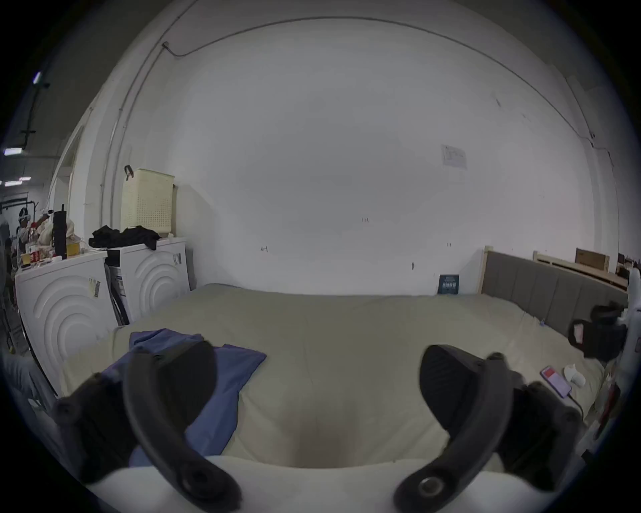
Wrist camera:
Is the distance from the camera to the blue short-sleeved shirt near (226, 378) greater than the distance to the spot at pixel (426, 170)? No.
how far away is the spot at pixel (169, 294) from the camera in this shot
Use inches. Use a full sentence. The spot at pixel (169, 294) sits 37.7 inches from the camera.
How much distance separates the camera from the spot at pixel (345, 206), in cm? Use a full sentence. Measured from the camera, the spot at pixel (345, 206) is 113.4 centimeters away.
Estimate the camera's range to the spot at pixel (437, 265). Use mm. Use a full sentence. From where the picture was taken, the spot at pixel (437, 265) is about 1139 millimeters away.
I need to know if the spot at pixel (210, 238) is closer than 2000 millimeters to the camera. Yes.
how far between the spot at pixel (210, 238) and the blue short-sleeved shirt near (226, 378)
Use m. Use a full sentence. distance from the spot at pixel (210, 238) to the blue short-sleeved shirt near (226, 378) is roughly 1.107 meters
